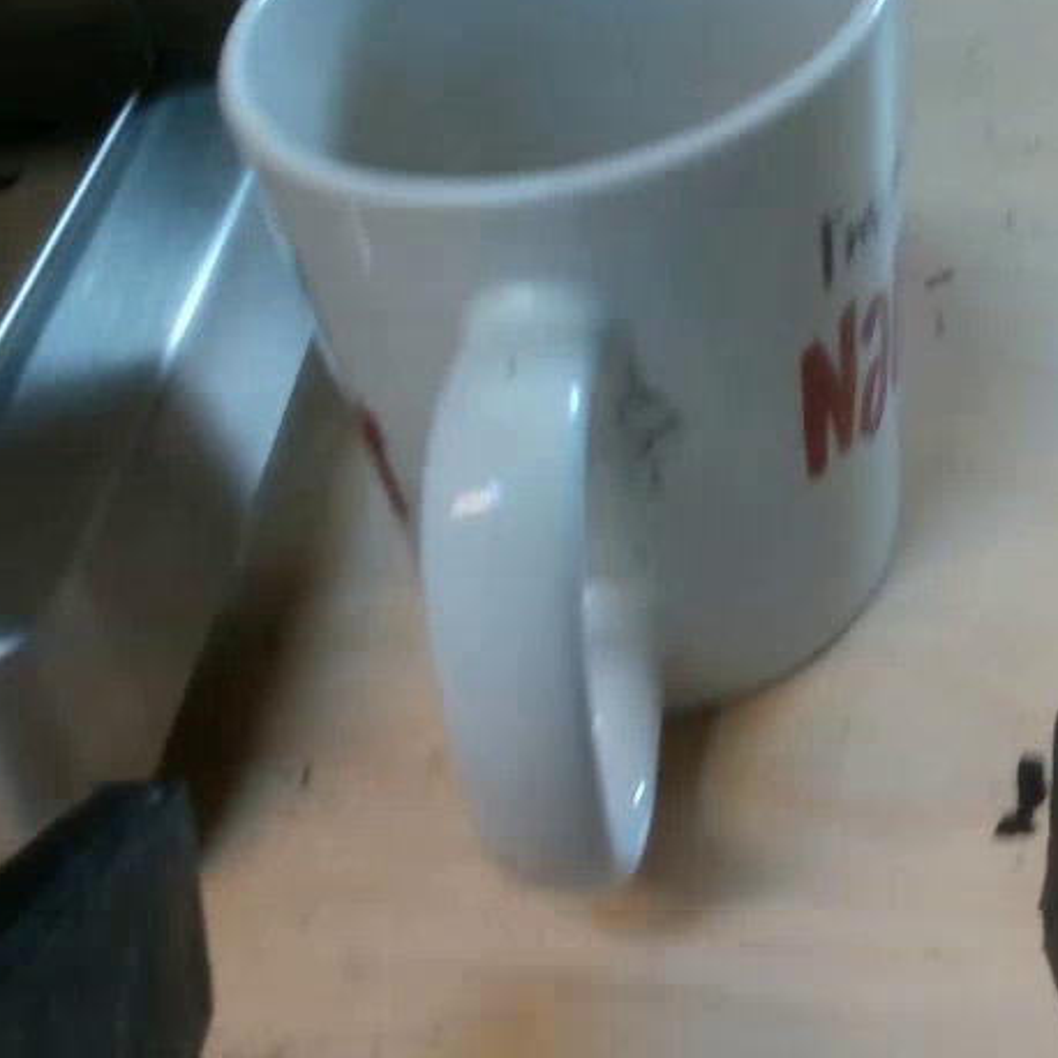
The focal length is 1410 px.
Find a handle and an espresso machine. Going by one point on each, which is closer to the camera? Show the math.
Handle: at (532, 509), depth ≈ 13.9 cm
Espresso machine: at (86, 359), depth ≈ 20.5 cm
Comparison: 13.9 < 20.5
Closer to the camera: handle
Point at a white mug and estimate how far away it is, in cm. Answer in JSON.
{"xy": [583, 185], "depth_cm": 14.5}
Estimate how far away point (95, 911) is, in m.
0.094
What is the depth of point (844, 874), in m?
0.194
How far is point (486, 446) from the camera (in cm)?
14.1
